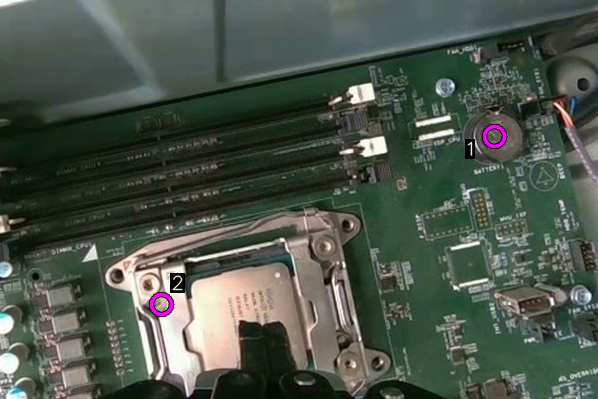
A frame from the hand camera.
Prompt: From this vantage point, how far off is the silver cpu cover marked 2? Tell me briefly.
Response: It's about 19.5 cm away.

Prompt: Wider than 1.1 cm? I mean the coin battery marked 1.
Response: yes

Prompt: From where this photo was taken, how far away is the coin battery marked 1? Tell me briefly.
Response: It's roughly 20.0 cm from the lens.

